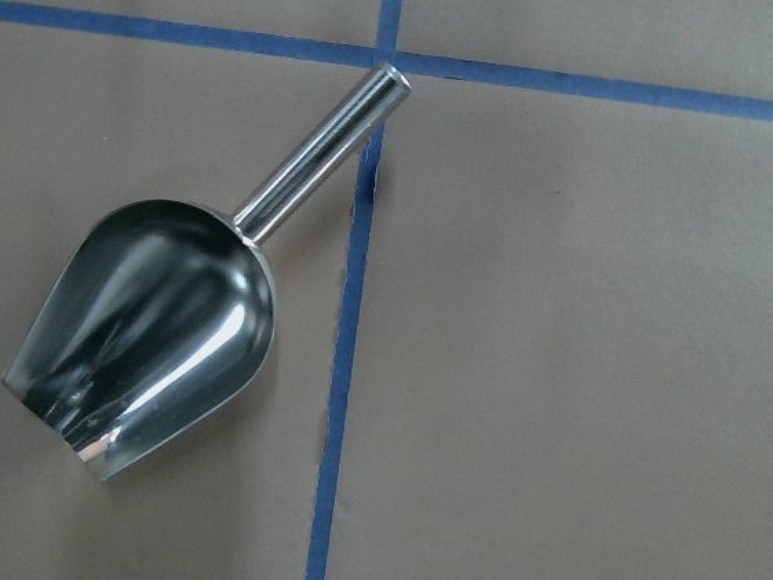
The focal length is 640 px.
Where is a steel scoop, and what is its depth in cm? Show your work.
Position in the image: (153, 324)
Opposite edges: (52, 429), (396, 69)
Size in the image = √((396 − 52)² + (429 − 69)²) = 498 px
Actual size ≈ 23.7 cm
Depth = focal length × actual size ÷ size in the image = 640 × 23.7 ÷ 498 = 30.5 cm
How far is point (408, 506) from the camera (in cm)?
33.0
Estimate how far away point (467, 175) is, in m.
0.32
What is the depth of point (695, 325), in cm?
32.4
